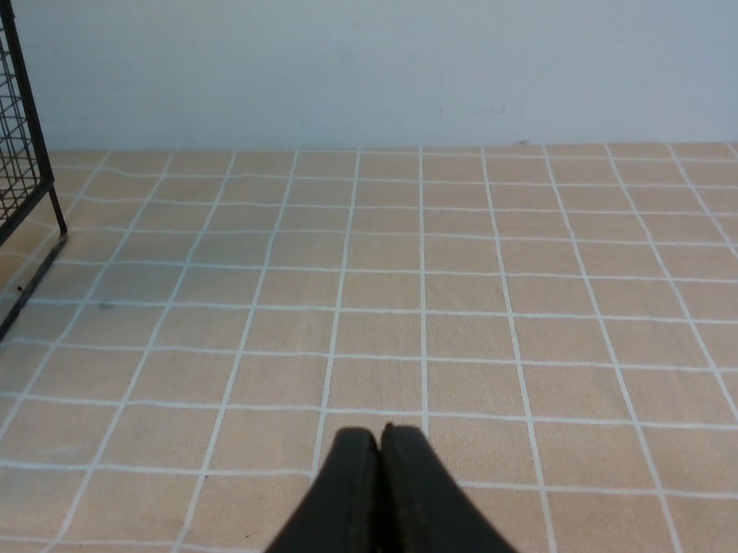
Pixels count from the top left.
Operator: Is the spot at x=655, y=220 more in the foreground than the spot at x=506, y=436?
Robot: nope
Operator: camera-to-spot at x=452, y=118 minus camera-to-spot at x=498, y=333?
Robot: 17.6 centimetres
Operator: What is the depth value of the spot at x=171, y=241?
Robot: 45.5 centimetres
